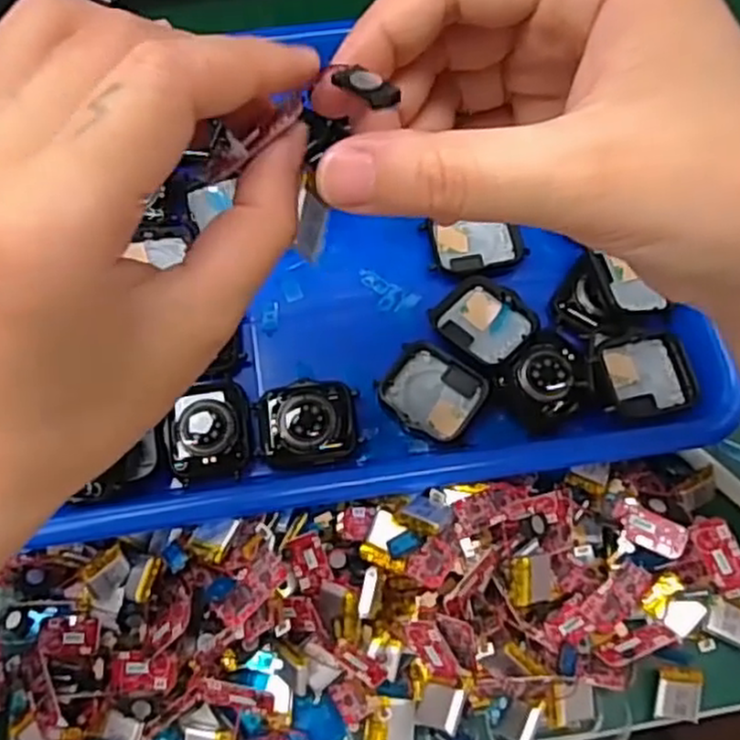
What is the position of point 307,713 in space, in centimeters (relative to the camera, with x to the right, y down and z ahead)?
(-2.6, 13.9, 30.4)

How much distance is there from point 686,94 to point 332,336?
0.706 feet

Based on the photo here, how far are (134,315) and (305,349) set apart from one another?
0.639ft

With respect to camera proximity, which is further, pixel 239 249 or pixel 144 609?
pixel 144 609

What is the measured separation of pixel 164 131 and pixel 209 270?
0.123ft

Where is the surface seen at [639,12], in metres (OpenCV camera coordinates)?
(0.055, -0.074, 0.152)

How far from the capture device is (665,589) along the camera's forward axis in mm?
306

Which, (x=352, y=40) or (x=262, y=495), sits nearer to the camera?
(x=352, y=40)

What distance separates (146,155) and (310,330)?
0.218 metres

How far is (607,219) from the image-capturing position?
15.8 cm

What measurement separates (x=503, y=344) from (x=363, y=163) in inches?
7.55

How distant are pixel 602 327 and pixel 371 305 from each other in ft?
0.344

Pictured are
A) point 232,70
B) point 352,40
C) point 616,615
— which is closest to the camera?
point 232,70

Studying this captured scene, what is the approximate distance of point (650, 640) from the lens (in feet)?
0.966

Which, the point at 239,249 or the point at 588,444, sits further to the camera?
the point at 588,444

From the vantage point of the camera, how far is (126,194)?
0.128 metres

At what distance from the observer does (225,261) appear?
0.164m

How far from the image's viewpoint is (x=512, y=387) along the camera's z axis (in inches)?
12.93

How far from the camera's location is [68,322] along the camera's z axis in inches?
5.30

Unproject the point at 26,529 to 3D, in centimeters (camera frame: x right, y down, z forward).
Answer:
(-8.5, 3.9, 17.8)

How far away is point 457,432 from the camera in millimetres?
324

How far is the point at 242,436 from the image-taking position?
320 mm

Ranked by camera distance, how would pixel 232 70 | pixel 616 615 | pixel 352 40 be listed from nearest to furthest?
pixel 232 70, pixel 352 40, pixel 616 615
